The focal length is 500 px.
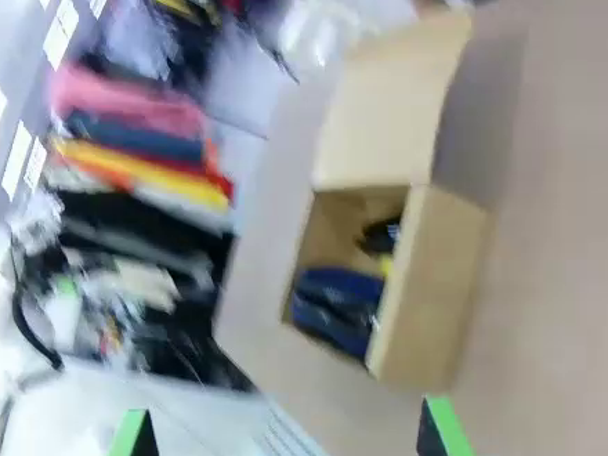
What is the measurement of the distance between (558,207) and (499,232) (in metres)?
0.071

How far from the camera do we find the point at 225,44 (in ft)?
18.636

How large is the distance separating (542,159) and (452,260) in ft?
0.424

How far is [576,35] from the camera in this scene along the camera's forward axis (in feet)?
1.378

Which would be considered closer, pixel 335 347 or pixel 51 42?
pixel 335 347

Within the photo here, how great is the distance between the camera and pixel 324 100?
0.915 m

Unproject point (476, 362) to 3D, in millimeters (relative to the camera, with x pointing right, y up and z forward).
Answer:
(161, -122, 436)

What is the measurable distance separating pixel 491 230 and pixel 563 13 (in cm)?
24.3

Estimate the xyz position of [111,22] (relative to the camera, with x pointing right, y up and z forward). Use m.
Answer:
(-2.189, 2.421, 5.211)

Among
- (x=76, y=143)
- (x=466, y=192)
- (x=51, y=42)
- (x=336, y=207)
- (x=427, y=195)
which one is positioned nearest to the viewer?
(x=427, y=195)

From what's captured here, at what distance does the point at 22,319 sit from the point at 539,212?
769mm

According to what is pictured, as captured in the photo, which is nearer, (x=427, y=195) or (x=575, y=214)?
(x=575, y=214)

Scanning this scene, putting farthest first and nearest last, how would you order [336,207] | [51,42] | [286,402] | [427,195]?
[51,42]
[286,402]
[336,207]
[427,195]

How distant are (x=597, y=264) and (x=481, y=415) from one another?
0.167 meters

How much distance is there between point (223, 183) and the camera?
6.821 ft

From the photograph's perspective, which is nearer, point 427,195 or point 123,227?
point 427,195

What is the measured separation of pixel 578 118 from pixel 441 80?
5.41 inches

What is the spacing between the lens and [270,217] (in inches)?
39.29

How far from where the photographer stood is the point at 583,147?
1.282 ft

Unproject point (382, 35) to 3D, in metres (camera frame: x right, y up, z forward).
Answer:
(0.098, 0.241, 0.591)

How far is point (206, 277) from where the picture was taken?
83.34 inches

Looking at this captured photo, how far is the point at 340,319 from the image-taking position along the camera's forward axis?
49.8cm

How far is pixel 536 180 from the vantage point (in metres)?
0.432
